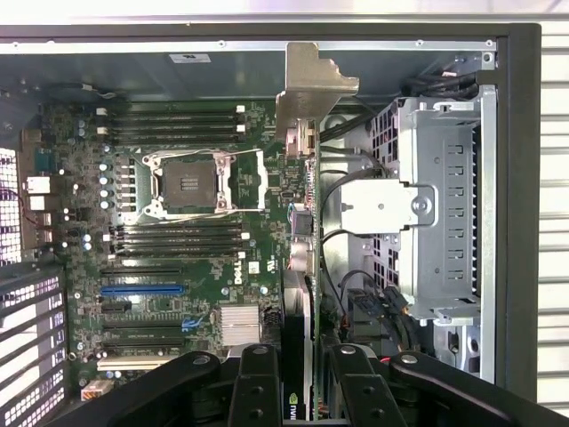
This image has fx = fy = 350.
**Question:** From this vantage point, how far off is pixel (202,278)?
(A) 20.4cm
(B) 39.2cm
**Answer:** (B)

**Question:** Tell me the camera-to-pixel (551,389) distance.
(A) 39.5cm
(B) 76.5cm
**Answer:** (A)

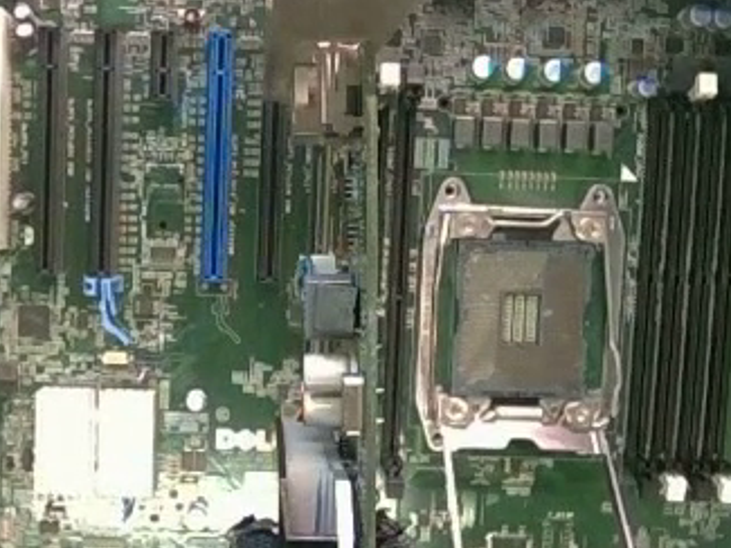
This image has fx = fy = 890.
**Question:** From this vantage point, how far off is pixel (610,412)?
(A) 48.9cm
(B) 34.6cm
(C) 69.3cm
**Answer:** (B)

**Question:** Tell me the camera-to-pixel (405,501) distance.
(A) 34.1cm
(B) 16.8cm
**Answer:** (A)

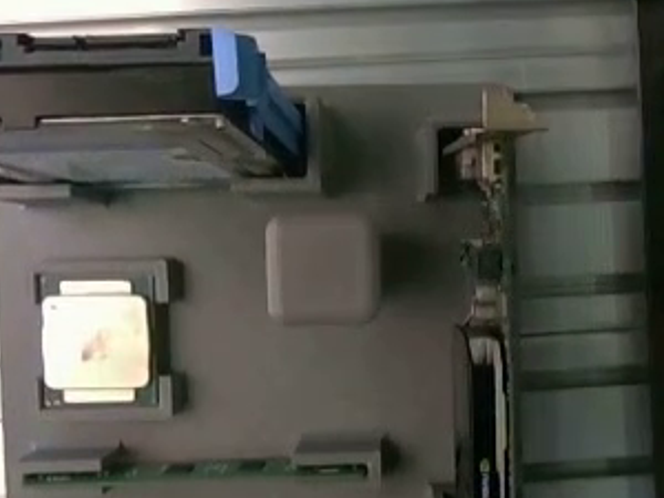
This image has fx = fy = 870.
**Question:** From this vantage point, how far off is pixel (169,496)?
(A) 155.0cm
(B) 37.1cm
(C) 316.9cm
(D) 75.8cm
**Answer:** (B)

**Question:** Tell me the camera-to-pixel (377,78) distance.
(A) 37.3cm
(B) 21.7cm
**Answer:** (A)

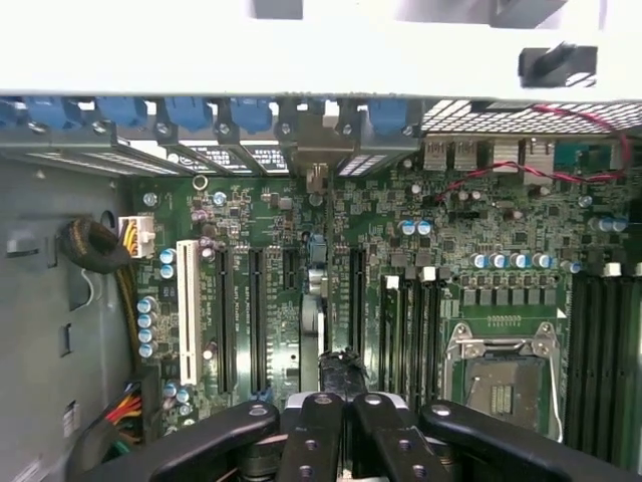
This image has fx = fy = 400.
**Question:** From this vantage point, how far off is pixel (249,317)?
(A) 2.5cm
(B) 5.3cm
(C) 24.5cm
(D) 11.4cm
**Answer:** (C)

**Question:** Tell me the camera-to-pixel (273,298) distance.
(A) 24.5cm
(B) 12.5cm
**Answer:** (A)

